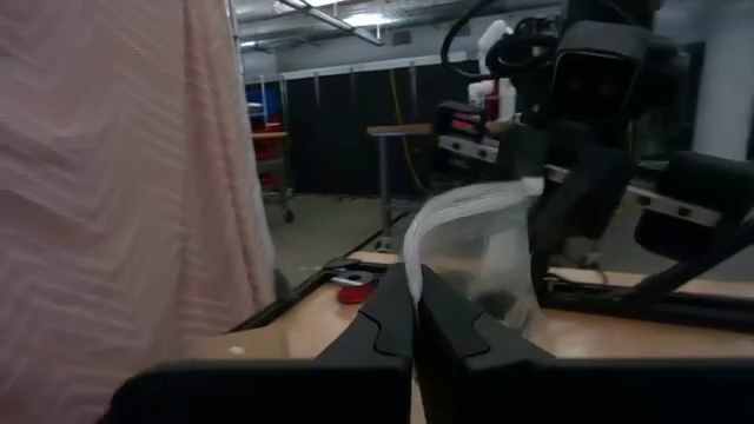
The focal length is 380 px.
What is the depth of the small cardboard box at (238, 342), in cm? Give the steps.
Actual size: about 11.1 cm
Endpoints: (193, 342), (286, 342)
Apparent size = 286 - 193 = 93 px
Depth = focal length * actual size / apparent size = 380 * 11.1 / 93 = 45.4 cm
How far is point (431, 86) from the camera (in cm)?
455.8
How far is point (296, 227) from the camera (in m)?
3.966
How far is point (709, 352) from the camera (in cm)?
45.1
